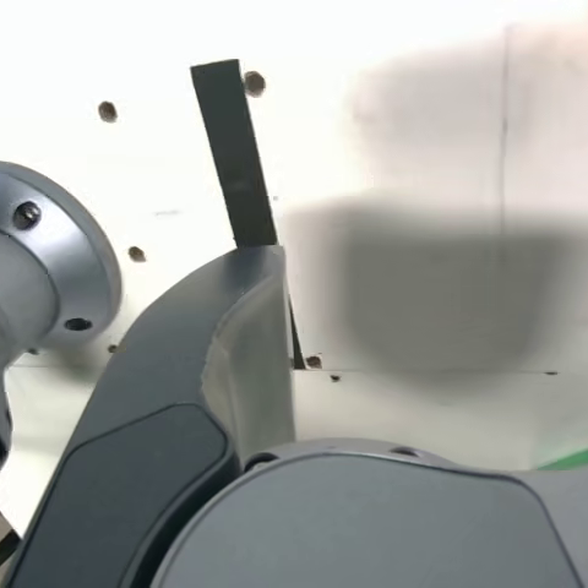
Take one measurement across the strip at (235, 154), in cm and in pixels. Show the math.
Actual span ~ 1.9 cm
Edges: (213, 160), (256, 150)
Span in the image = sqrt((256 - 213)**2 + (160 - 150)**2) = 44 px
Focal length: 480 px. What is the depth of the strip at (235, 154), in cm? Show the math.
Depth = focal length * actual span / span in the image = 480 * 1.9 / 44 = 20.7 cm
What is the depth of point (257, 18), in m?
0.167
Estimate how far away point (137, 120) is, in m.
0.196
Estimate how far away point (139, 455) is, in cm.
6.8
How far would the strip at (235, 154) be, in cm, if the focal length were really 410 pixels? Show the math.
Depth = focal length * actual span / span in the image = 410 * 1.9 / 44 = 17.7 cm
